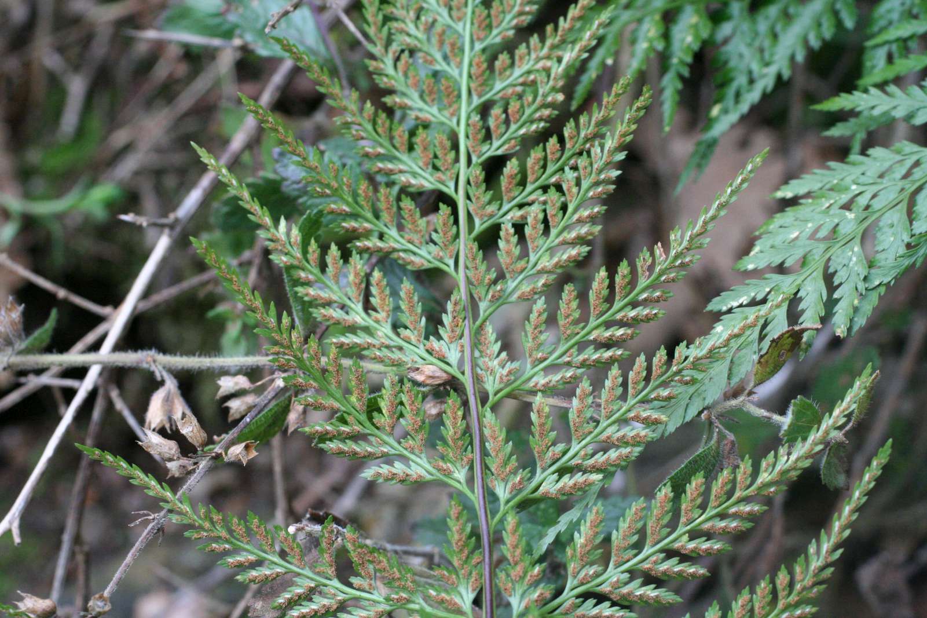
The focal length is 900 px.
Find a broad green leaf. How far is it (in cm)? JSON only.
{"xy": [780, 351], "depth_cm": 22.2}
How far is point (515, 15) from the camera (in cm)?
24.8
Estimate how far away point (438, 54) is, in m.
0.248
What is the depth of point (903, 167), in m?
0.251
